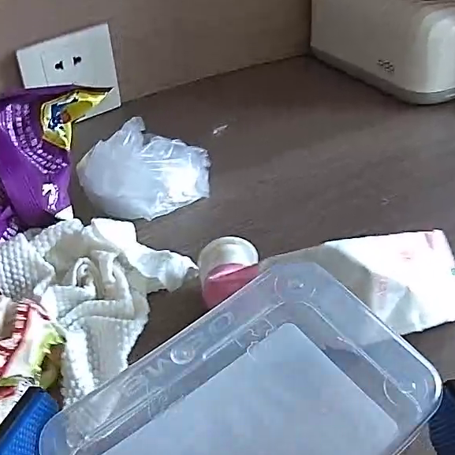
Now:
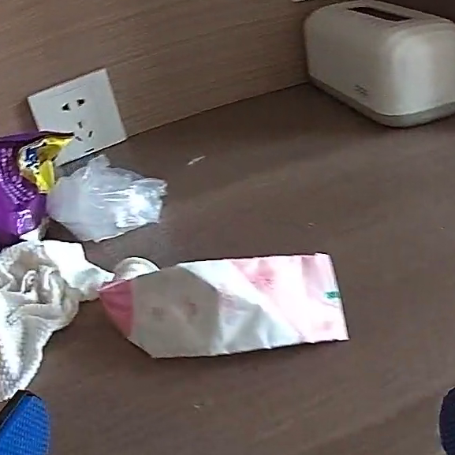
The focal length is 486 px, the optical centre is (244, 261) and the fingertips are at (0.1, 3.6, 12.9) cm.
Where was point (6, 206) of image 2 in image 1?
[35, 177]
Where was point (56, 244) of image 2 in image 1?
[109, 223]
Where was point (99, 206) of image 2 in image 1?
[155, 176]
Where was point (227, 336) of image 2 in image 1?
[380, 322]
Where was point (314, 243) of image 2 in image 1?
[401, 221]
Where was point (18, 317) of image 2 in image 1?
[74, 319]
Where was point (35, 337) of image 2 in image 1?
[114, 344]
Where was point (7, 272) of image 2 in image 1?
[44, 261]
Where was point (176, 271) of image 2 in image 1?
[324, 252]
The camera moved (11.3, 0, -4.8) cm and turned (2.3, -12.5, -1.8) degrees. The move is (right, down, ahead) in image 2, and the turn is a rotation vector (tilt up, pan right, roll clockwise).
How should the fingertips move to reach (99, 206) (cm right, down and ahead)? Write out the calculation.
Match in image 1: (155, 176)
Lens distortion: small
Corrected for the turn = (155, 176) rotated by (-2.3, 12.5, 1.8) degrees = (265, 196)
Disparity in x = 265 - 99 = 166 px
Pixels from centre = 265 - 244 = 21 px
Depth = (focal length · move right - pixels from centre · move ahead) / disparity = (486 · 11.3 - 21 · (-4.8)) / 166 = (5491.8 - (-100.8)) / 166 = 5592.6 / 166 = 33.7 cm
Right of the camera ≈ -10.4 cm
Down from the camera ≈ -4.0 cm
Offset = (right, down, depth) - fingertips = (-10.4, -4.0, 33.7) - (0.1, 3.6, 12.9) = (-10.5, -7.6, 20.8) cm
Between the fingers? no
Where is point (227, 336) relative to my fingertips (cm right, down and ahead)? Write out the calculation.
Match in image 1: (380, 322)
Lens distortion: small
Corrected for the turn = (380, 322) rotated by (-2.3, 12.5, 1.8) degrees = (503, 355)
Disparity in x = 503 - 227 = 276 px
Pixels from centre = 503 - 244 = 259 px
Depth = (focal length · move right - pixels from centre · move ahead) / disparity = (486 · 11.3 - 259 · (-4.8)) / 276 = (5491.8 - (-1243.2)) / 276 = 6735 / 276 = 24.4 cm
Right of the camera = (x - centre x) · depth / focal length = (227 - 244) · 24.4 / 486 = -0.9 cm
Down from the camera = (y - centre y) · depth / focal length = (336 - 261) · 24.4 / 486 = 3.8 cm
Offset = (right, down, depth) - fingertips = (-0.9, 3.8, 24.4) - (0.1, 3.6, 12.9) = (-1.0, 0.2, 11.5) cm
Between the fingers? no
